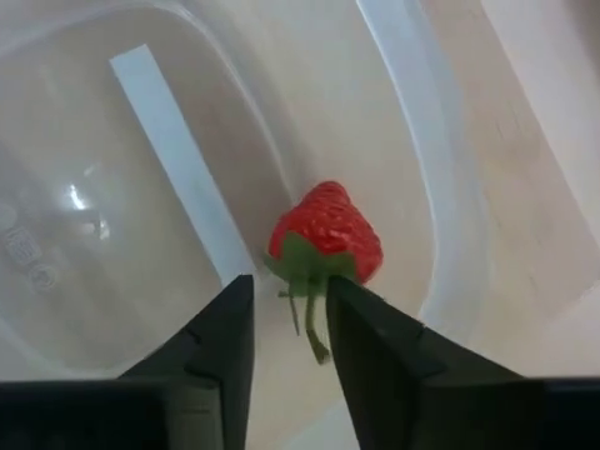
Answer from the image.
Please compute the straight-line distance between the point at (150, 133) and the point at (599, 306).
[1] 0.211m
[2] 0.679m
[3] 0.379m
1
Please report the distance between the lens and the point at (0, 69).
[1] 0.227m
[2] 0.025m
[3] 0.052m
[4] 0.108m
4
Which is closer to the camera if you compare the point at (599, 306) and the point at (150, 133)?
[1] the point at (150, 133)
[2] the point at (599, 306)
1
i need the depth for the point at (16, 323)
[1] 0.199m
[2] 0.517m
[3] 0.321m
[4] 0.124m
4
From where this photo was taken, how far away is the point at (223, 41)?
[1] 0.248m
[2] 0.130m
2
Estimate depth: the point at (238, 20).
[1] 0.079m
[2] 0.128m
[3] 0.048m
2
